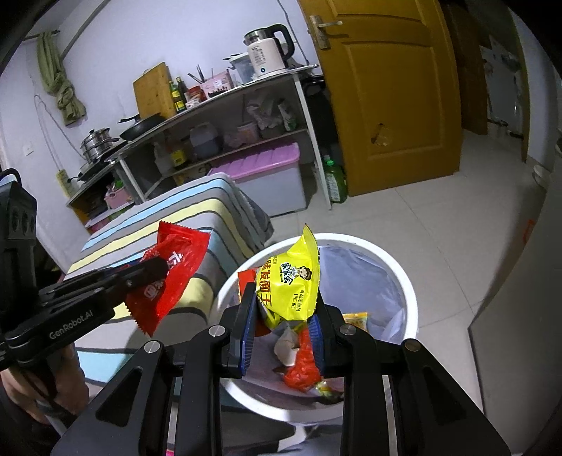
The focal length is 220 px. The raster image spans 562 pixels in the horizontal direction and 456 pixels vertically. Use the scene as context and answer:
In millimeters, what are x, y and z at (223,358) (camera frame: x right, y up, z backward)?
(-20, -44, -66)

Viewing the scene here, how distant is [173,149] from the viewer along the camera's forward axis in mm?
1179

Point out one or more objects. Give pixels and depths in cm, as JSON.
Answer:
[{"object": "yellow noodle packet", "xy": [292, 280], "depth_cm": 10.2}, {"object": "red wrapper", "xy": [171, 275], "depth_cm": 14.7}, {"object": "bin", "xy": [404, 276], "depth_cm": 20.9}]

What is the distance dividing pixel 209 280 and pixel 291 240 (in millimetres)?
129

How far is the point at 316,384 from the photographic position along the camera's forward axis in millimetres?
254

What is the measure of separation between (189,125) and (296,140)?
2.240ft

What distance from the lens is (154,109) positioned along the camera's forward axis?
1054mm

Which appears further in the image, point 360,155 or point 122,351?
point 360,155

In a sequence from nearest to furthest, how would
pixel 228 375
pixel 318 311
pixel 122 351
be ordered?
1. pixel 228 375
2. pixel 318 311
3. pixel 122 351

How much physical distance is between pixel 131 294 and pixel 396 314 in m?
0.260

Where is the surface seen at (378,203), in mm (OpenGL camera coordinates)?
(520, 167, -1050)

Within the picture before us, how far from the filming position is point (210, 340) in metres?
0.070

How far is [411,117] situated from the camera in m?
0.844

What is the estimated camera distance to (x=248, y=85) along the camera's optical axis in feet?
2.351

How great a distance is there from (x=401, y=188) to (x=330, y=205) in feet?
1.466

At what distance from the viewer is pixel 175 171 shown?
125.1 centimetres

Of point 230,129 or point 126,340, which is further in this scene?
point 230,129

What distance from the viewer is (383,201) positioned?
3.441 ft
